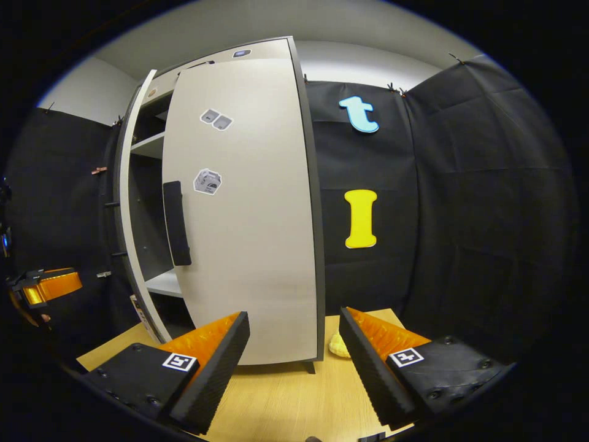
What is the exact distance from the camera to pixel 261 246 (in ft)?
0.949

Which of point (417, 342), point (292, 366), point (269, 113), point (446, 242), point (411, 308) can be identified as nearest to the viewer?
point (417, 342)

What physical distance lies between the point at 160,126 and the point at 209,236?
23.62 inches

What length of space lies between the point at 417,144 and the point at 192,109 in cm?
115.2

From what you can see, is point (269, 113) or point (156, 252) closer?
point (269, 113)

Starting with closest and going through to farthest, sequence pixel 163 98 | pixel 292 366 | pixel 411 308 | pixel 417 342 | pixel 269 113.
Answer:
pixel 417 342 < pixel 269 113 < pixel 163 98 < pixel 292 366 < pixel 411 308

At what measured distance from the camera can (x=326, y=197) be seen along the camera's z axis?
97.6 cm

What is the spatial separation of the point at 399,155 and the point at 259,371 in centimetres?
129.5

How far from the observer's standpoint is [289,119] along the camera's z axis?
10.85 inches

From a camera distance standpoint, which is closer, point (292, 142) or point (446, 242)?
point (292, 142)

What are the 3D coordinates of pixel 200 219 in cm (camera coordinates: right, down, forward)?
(-13.9, -0.3, 26.7)

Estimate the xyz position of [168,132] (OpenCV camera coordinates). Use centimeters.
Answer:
(-20.5, -16.7, 24.2)

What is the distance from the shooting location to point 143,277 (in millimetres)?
431

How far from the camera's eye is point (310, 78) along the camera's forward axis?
0.963 m

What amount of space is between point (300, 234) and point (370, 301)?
1004 mm

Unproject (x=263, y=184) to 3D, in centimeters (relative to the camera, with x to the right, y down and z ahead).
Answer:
(-4.5, -6.1, 28.0)

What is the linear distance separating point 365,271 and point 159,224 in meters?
1.013

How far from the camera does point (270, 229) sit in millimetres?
289

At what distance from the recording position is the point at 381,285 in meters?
1.017

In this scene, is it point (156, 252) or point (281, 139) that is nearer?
point (281, 139)

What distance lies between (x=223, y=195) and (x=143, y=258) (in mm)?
420

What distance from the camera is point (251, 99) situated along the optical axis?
26.2 centimetres

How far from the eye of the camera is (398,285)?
1016 mm
